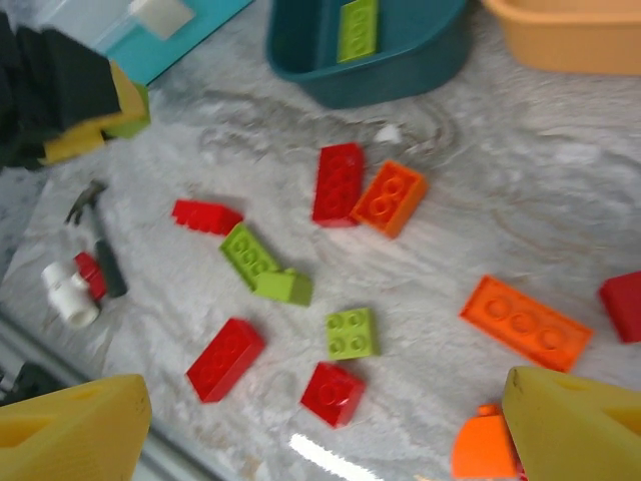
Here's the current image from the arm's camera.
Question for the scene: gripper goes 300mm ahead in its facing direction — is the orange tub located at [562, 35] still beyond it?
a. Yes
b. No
b. No
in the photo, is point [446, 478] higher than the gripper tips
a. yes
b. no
b. no
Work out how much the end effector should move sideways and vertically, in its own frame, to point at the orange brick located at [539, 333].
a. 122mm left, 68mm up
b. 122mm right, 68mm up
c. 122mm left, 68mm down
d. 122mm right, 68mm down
d. 122mm right, 68mm down
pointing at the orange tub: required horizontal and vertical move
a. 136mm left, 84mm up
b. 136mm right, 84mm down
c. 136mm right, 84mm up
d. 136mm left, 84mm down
c. 136mm right, 84mm up
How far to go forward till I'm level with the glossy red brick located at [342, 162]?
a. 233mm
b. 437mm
a. 233mm
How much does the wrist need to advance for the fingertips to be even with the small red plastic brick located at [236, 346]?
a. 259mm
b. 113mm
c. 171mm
c. 171mm
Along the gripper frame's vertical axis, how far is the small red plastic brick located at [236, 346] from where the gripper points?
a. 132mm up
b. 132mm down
b. 132mm down
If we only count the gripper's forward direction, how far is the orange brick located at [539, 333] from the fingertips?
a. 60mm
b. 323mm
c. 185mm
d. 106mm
d. 106mm
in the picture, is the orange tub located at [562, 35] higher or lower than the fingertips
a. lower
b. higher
b. higher
